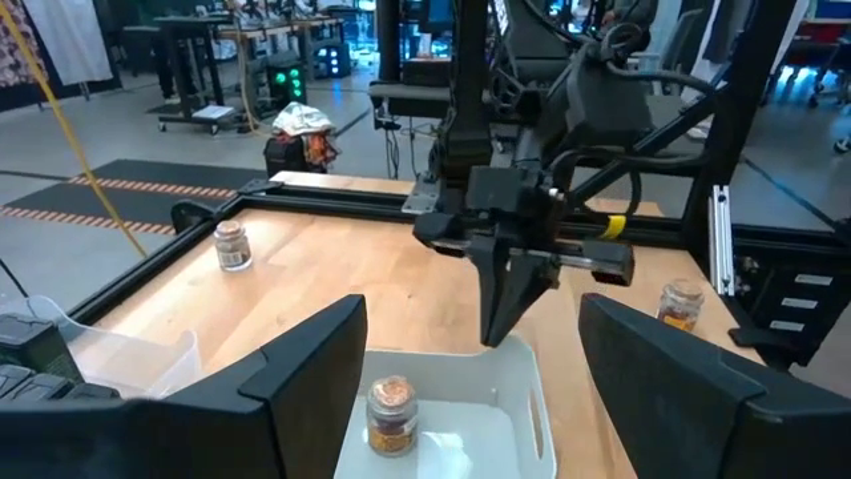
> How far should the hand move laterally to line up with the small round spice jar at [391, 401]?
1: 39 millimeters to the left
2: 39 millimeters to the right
1
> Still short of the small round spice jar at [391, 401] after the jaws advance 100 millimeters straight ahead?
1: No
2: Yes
2
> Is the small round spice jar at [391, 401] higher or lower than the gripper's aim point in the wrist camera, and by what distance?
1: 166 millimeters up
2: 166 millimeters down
2
